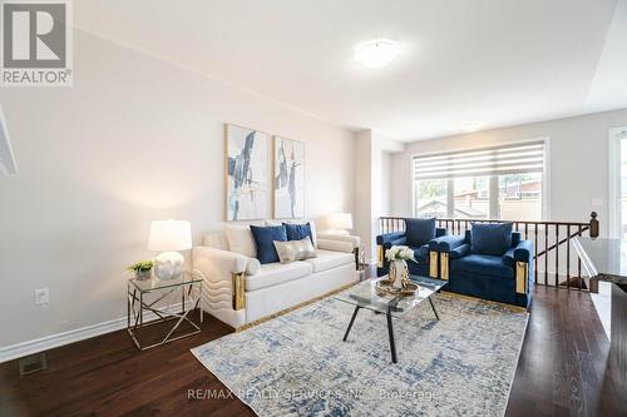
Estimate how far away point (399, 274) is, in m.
2.545
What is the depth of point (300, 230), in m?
3.587
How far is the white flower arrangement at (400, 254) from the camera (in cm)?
255.8
